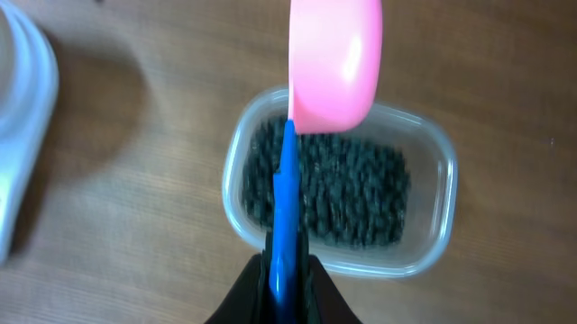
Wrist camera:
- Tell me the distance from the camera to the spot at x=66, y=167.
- about 25.9 cm
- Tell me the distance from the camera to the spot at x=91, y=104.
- about 26.8 cm
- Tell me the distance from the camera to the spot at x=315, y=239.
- about 22.0 cm
